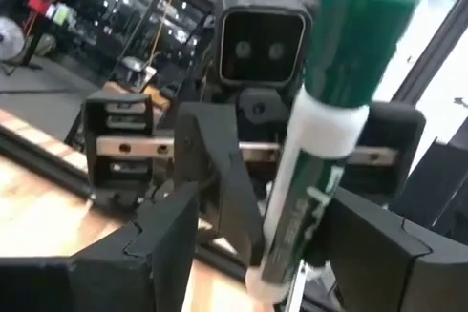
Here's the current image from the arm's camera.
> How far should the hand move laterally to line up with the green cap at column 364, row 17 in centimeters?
right 1.4 cm
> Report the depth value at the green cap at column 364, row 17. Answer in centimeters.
5.6 cm
